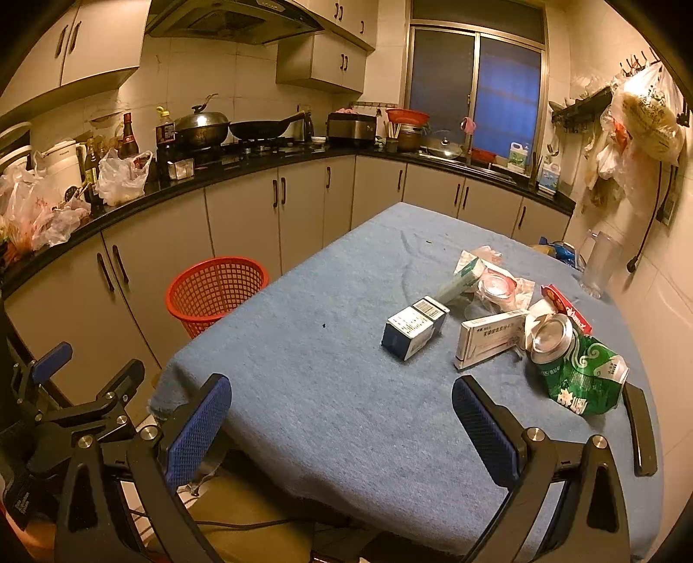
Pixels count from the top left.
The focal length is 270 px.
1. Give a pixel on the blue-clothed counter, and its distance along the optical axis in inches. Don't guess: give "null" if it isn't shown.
(329, 390), 9.2 inches
